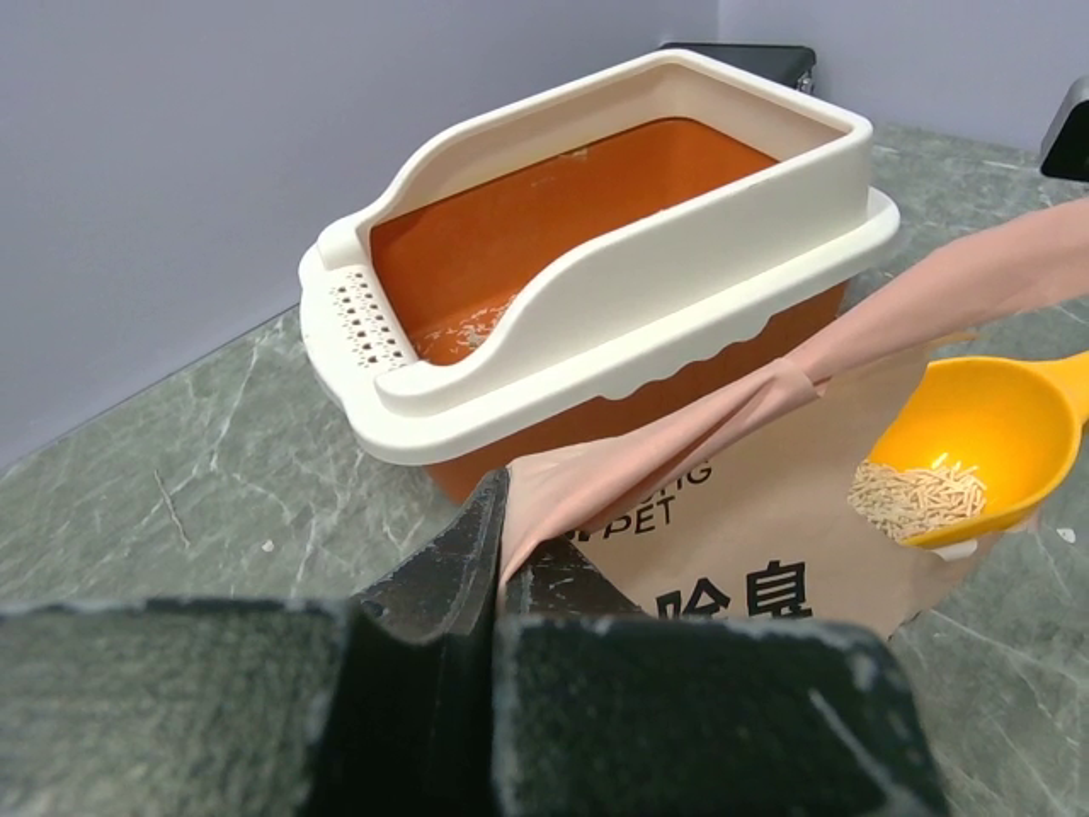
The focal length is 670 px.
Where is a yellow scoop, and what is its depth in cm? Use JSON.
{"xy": [1008, 417], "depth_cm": 22.6}
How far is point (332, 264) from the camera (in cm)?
50.8
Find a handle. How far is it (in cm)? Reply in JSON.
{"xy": [1067, 373], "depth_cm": 21.3}
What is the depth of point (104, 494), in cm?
54.3
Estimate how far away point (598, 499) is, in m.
0.119
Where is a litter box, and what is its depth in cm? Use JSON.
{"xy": [603, 247], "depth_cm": 35.7}
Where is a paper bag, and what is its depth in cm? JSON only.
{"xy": [712, 511], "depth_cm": 15.6}
